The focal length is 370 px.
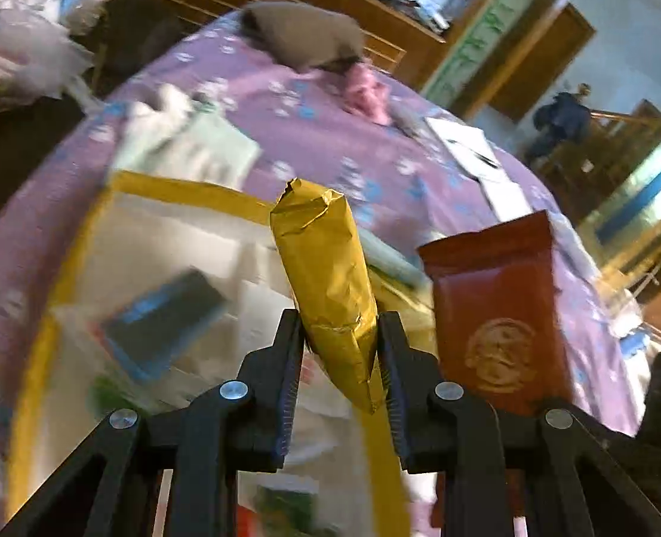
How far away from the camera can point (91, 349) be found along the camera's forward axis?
0.507ft

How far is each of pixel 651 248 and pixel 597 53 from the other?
3357 millimetres

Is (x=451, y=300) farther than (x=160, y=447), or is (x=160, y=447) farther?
(x=451, y=300)

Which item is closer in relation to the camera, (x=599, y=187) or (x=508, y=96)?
(x=599, y=187)

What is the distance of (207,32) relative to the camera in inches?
17.52

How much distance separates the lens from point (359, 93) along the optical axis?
50.9 centimetres

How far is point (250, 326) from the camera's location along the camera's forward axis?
0.764 ft

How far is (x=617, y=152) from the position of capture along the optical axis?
9.079 feet

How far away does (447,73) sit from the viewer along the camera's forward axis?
50.37 inches

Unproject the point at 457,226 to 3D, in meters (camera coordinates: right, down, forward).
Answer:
(0.168, -0.054, 0.463)

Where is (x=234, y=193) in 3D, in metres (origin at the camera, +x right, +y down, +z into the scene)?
(-0.066, -0.050, 0.241)

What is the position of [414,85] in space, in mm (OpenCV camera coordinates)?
(310, -671, 1217)

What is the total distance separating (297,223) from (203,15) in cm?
125.9

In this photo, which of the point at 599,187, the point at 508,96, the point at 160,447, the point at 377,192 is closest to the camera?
the point at 160,447

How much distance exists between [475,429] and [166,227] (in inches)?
9.16

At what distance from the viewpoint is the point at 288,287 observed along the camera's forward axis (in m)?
0.264

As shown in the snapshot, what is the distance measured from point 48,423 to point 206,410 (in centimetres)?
12.8

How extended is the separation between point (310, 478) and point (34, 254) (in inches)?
8.27

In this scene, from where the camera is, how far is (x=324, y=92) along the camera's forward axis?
1.663ft

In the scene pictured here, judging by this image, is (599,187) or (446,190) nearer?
(446,190)

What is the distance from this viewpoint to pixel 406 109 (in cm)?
61.3

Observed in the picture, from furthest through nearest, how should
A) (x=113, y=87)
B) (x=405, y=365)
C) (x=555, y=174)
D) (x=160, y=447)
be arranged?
(x=555, y=174), (x=113, y=87), (x=405, y=365), (x=160, y=447)

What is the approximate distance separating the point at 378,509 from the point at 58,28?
942 millimetres
